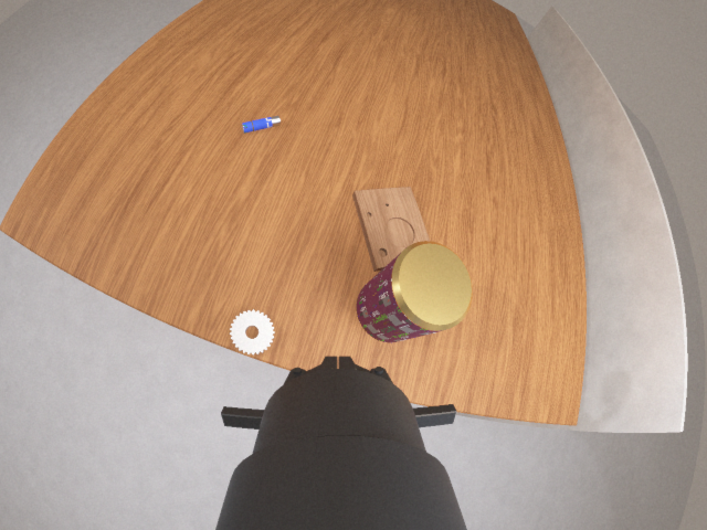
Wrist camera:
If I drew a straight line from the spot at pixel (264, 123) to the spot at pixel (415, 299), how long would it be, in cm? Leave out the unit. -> 29.8
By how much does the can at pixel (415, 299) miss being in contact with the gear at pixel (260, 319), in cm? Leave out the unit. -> 8.7
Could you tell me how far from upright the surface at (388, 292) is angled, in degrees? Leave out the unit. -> 1
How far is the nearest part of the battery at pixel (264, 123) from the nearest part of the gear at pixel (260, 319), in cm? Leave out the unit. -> 22.9
